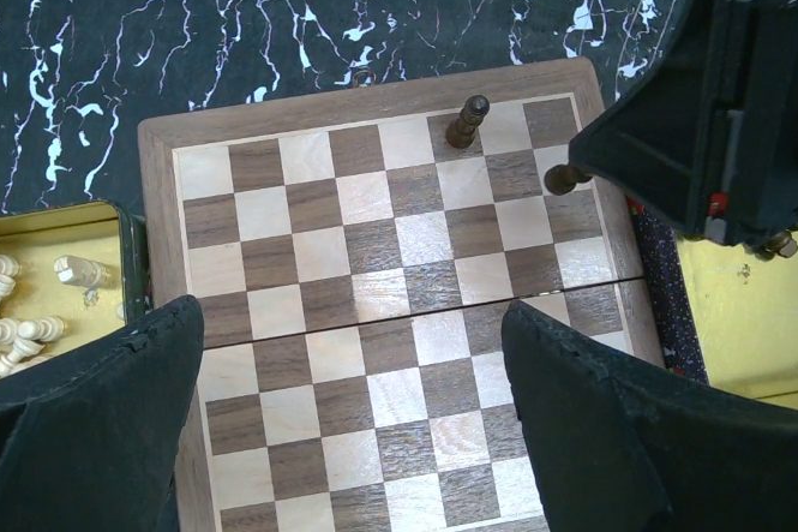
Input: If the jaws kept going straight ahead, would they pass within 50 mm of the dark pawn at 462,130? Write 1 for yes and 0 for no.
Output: 0
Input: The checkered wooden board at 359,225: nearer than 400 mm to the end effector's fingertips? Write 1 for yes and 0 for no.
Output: 1
